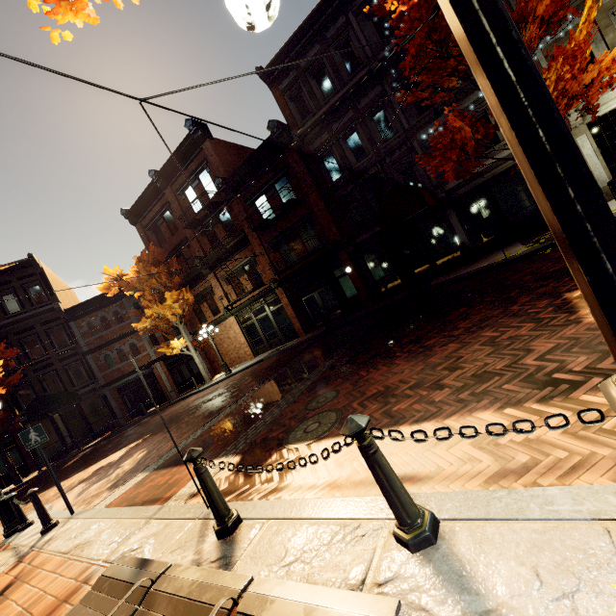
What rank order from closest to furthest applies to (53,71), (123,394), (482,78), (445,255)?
(482,78), (53,71), (445,255), (123,394)

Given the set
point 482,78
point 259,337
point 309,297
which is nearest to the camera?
point 482,78

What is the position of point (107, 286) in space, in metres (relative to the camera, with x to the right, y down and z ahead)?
(-13.20, -1.42, 20.27)

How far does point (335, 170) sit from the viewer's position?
16906 mm

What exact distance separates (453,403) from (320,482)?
5.77 ft

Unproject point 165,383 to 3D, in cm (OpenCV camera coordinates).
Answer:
(-1120, 592, 2412)

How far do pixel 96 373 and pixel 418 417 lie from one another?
2646 centimetres

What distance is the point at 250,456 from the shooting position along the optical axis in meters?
5.05

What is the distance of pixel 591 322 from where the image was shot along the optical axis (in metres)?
3.80

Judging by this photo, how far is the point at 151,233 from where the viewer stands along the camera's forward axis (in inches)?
982

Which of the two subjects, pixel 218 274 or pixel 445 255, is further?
pixel 218 274

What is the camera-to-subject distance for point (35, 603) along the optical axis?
362 centimetres

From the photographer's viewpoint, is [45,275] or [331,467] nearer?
[331,467]

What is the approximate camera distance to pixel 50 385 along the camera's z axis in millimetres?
22391

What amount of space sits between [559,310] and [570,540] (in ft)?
13.5

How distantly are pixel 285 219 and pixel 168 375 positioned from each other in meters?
15.5

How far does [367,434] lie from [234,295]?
2117 cm

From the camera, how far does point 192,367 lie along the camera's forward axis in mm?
25000

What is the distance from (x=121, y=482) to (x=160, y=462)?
98 centimetres

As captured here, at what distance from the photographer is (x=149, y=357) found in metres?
24.2

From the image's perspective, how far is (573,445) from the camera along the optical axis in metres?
2.23

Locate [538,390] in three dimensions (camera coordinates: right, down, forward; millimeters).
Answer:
(2273, 811, 3037)

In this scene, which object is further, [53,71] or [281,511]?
[53,71]
